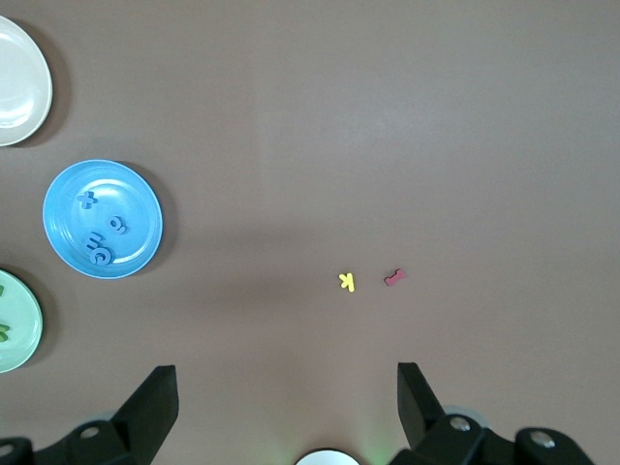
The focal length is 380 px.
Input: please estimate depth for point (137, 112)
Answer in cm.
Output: ~60.6 centimetres
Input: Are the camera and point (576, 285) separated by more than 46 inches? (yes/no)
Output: no
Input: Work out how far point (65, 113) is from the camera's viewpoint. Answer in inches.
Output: ~23.9 inches
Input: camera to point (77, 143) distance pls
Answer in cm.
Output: ~61.7 centimetres
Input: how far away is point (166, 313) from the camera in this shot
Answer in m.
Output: ~0.667 metres
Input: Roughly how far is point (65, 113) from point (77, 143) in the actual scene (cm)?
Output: ~5.0 centimetres
